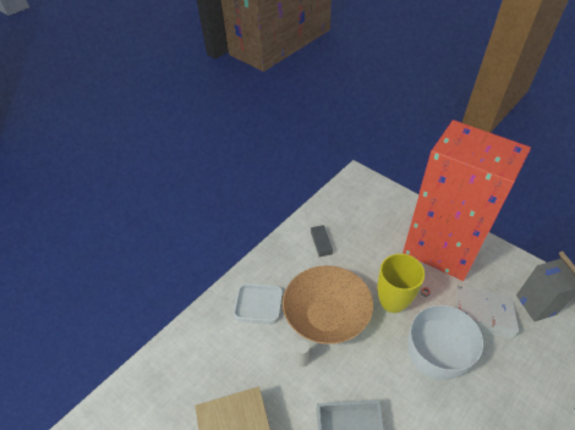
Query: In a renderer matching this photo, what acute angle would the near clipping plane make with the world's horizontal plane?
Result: 42°.
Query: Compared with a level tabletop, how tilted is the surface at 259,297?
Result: 0°.
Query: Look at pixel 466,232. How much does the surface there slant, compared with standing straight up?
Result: 0°.
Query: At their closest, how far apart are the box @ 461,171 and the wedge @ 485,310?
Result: 0.9 cm.
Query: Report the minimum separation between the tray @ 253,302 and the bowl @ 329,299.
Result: 1.9 cm.
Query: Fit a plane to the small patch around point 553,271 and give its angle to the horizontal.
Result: 0°.
